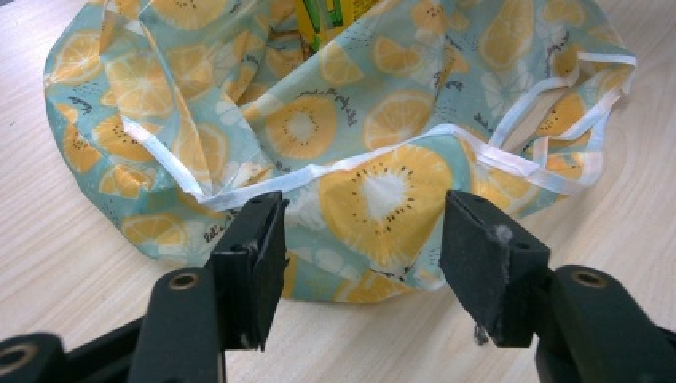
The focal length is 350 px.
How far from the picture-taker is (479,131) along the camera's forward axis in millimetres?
209

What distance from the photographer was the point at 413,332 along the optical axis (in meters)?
0.172

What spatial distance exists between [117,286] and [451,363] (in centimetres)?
18.1

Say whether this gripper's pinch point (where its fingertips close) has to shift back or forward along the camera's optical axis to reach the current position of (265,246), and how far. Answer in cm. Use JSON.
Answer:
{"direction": "back", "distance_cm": 3.3}

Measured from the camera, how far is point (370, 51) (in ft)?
0.648

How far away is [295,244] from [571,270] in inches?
4.27

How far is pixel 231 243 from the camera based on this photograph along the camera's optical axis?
0.248 ft

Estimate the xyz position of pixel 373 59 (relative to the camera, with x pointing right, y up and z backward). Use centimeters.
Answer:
(2.1, 7.7, -20.1)

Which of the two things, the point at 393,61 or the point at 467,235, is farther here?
the point at 393,61

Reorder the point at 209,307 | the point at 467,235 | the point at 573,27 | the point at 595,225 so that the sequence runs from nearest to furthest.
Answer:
the point at 209,307
the point at 467,235
the point at 595,225
the point at 573,27

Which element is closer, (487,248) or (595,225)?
(487,248)

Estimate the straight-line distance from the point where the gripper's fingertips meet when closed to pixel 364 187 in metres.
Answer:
0.020

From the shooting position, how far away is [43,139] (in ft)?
0.827

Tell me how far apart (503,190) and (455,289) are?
8.6 cm

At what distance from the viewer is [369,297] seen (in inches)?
6.76

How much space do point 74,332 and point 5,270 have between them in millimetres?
68

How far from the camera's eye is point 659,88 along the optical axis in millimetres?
217

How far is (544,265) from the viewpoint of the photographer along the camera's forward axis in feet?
0.230

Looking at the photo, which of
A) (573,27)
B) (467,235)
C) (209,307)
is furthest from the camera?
(573,27)

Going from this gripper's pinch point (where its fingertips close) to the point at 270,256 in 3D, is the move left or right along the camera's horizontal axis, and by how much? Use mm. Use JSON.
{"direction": "left", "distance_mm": 26}

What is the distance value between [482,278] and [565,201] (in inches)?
5.57

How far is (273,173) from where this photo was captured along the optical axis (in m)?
0.172

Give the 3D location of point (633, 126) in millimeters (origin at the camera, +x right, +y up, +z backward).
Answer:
(177, 39, -206)

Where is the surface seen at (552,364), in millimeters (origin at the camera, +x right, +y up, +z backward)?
(39, -32, -63)

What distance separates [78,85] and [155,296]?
23.7 cm

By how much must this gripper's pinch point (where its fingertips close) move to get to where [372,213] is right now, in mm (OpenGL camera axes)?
(3, -1, -18)

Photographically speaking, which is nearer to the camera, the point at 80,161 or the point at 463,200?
the point at 463,200
